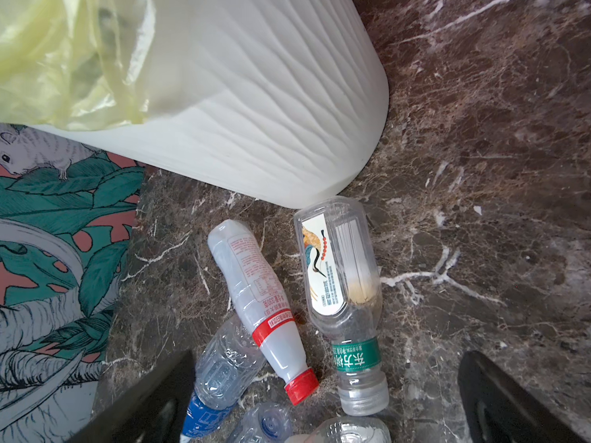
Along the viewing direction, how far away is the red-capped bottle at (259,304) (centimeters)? I'd estimate 27cm.
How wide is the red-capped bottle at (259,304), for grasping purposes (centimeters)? 5cm, roughly.
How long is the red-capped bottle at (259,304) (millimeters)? 196mm end to end.
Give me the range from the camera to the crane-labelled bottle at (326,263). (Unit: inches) Around 9in.
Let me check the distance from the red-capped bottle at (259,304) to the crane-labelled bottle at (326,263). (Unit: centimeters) My estimate is 10cm.
